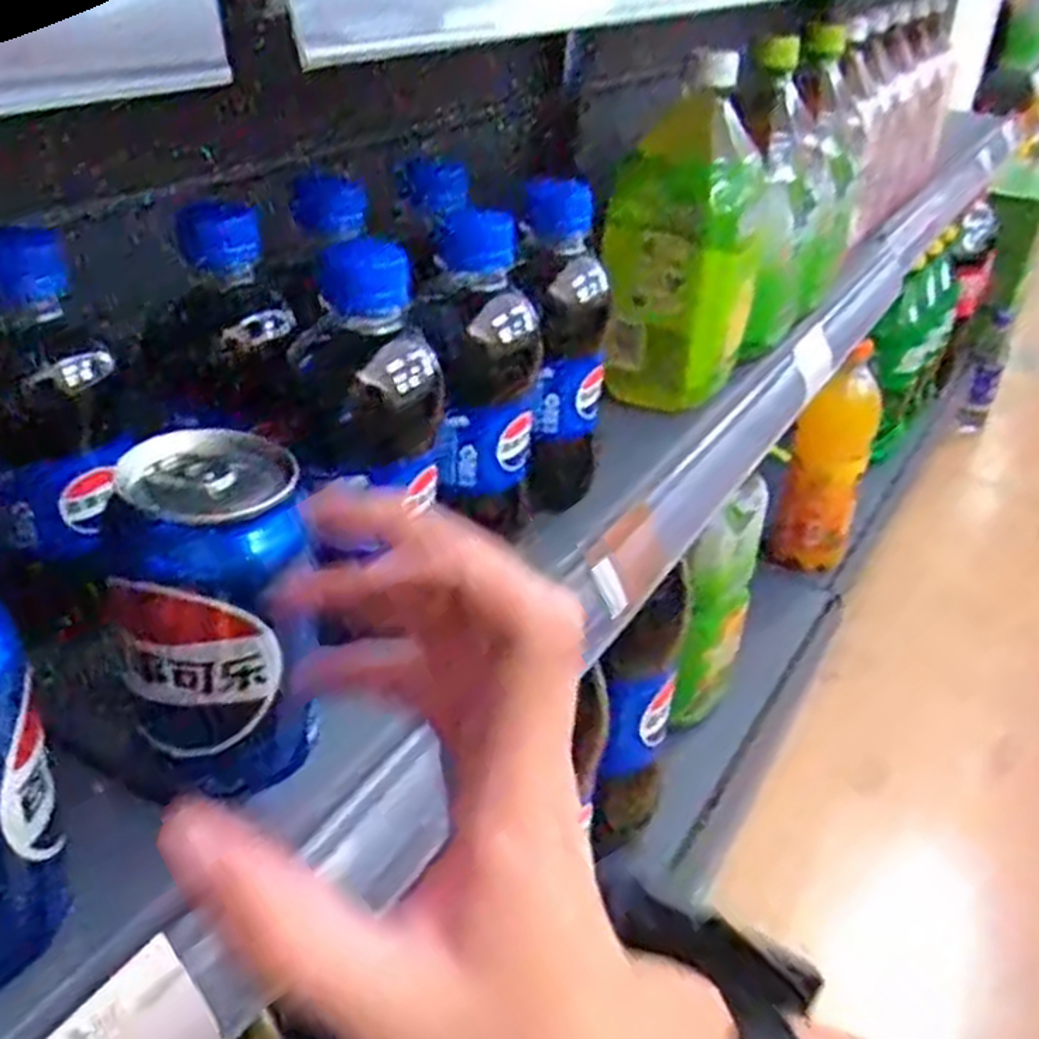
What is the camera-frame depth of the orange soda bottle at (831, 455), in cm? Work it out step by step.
Edge pixels: (864, 339), (803, 571)
Physical size across the view ≈ 27.9 cm
Size in the image = √((864 - 803)² + (571 - 339)²) = 240 px
Focal length ≈ 1030 px
Distance = focal length × physical size / size in the image = 1030 × 27.9 / 240 = 119.7 cm
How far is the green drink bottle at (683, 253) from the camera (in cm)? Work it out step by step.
Edge pixels: (696, 50), (683, 411)
Physical size across the view ≈ 21.4 cm
Size in the image = √((696 - 683)² + (411 - 50)²) = 361 px
Distance = focal length × physical size / size in the image = 1030 × 21.4 / 361 = 61.1 cm
